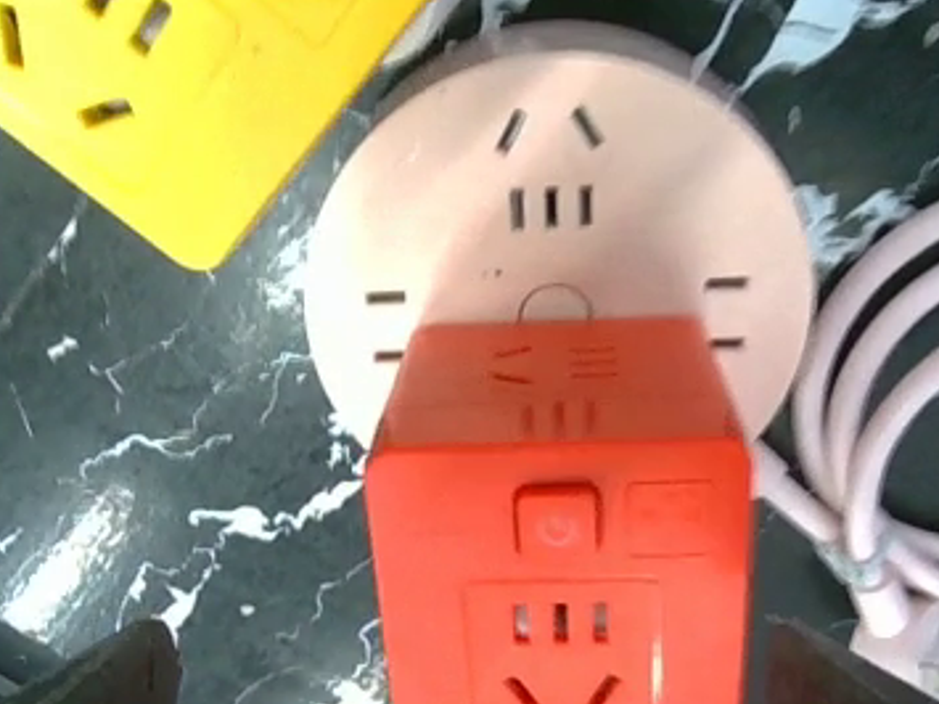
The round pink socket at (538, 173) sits 19.0 centimetres from the camera.
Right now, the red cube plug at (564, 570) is 2.0 centimetres from the gripper tips.
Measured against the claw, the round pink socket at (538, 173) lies right.
